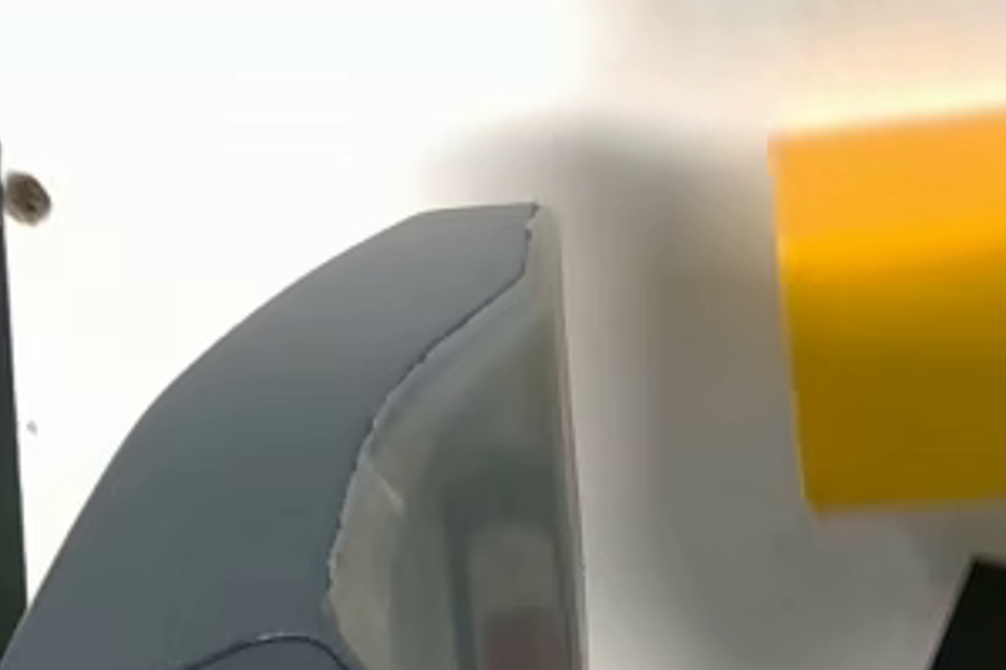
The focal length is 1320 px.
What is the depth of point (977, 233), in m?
0.159
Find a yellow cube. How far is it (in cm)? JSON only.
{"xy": [943, 244], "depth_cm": 15.9}
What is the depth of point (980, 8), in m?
0.182
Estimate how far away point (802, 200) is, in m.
0.174
